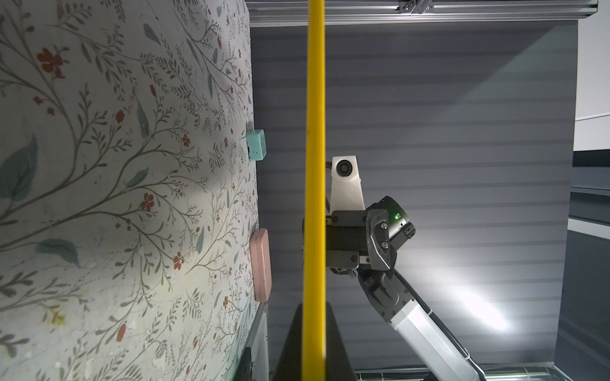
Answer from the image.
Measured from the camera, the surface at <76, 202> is 14 cm away.
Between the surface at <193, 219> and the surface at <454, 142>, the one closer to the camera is the surface at <193, 219>.
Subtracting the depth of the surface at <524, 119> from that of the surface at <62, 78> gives -51 cm.
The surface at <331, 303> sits 70 cm from the camera.
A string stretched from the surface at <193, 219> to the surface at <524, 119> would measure 89 cm.
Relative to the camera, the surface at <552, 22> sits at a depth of 61 cm.
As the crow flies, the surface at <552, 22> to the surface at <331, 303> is 100 cm.
